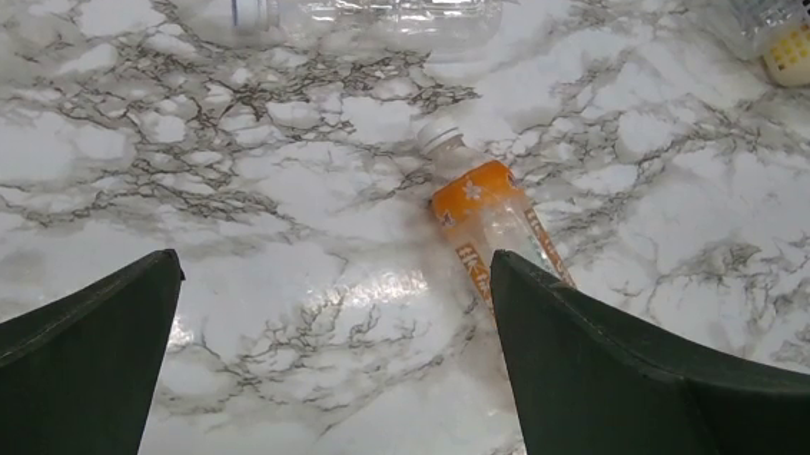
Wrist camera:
Input: Which half of the photo could you skip when looking for the blue-ringed cap at pixel x=248, y=9, left or right?
Output: Right.
Input: To decrease the gap between the orange bottle at pixel x=493, y=226 and the blue-ringed cap at pixel x=248, y=9 by moving only the orange bottle at pixel x=493, y=226, do I sweep it left or right in the image?
Output: Left.
